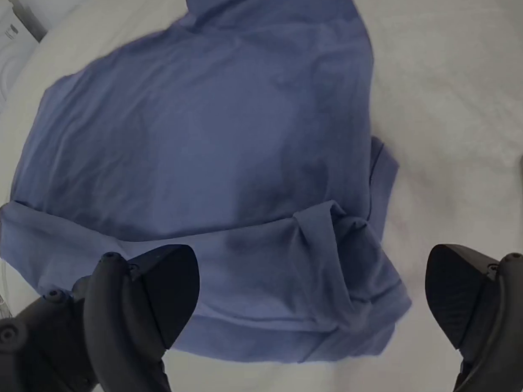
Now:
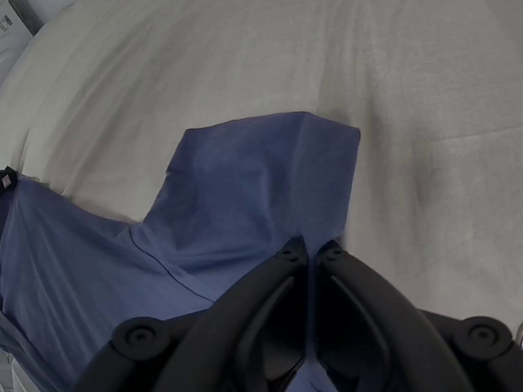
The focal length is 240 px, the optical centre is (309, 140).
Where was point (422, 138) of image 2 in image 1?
[385, 14]
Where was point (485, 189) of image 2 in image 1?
[446, 42]
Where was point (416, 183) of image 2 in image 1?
[384, 37]
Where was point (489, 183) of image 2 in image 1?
[449, 39]
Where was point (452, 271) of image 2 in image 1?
[430, 94]
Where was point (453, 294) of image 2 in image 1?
[437, 112]
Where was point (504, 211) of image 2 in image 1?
[468, 57]
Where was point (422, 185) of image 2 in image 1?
[389, 38]
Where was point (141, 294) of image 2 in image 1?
[151, 161]
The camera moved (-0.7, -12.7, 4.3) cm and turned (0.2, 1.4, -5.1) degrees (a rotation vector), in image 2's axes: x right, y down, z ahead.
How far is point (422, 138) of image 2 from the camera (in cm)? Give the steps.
Match in image 1: (385, 14)
Lens distortion: too large to triangulate
Depth ≈ 19.0 cm
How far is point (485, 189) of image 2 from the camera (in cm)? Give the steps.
Match in image 1: (446, 42)
Lens distortion: too large to triangulate
Depth ≈ 16.5 cm
